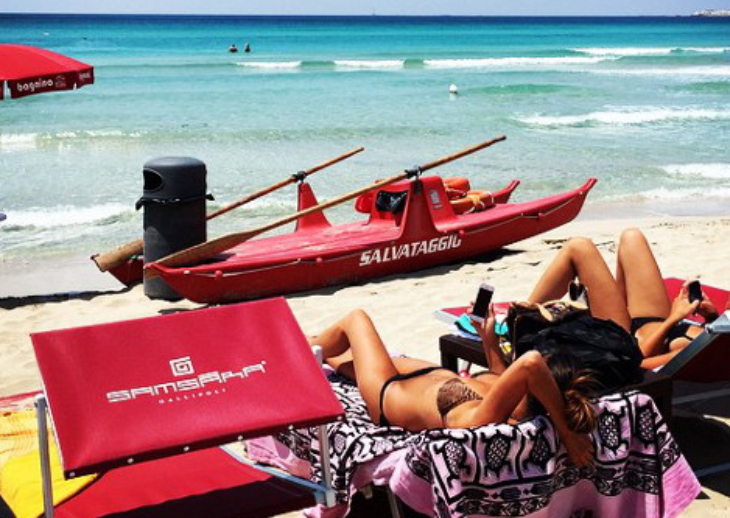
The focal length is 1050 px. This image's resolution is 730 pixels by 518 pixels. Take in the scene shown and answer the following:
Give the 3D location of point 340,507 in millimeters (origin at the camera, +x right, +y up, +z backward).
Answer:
(-96, -959, -4029)

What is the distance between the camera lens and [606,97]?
28507 mm

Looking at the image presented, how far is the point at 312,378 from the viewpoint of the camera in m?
3.44

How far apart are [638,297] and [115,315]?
167 inches

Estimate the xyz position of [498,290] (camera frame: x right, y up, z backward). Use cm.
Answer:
(104, -24, -811)

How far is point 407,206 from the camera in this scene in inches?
341

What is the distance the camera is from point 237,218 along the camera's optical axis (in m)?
12.8

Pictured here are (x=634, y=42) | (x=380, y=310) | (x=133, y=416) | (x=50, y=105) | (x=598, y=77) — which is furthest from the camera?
(x=634, y=42)

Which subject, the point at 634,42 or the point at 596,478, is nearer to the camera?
the point at 596,478

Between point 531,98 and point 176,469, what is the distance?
84.4 ft

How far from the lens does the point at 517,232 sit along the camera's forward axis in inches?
376

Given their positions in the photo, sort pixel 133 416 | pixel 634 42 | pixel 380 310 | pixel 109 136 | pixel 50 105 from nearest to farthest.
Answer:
pixel 133 416
pixel 380 310
pixel 109 136
pixel 50 105
pixel 634 42

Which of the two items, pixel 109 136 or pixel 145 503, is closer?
pixel 145 503

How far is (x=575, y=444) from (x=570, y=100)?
82.3 feet

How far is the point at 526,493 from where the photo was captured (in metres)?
3.51

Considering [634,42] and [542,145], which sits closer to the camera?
[542,145]

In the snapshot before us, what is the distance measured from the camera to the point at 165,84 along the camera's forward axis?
1287 inches

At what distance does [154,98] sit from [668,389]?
2574cm

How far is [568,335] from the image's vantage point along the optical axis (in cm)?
407

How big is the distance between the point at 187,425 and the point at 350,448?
2.90 ft

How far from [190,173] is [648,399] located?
5.20 metres

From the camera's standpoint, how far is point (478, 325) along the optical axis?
161 inches

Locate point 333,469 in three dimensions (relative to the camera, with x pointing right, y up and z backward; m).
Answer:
(-0.12, -0.79, -3.91)
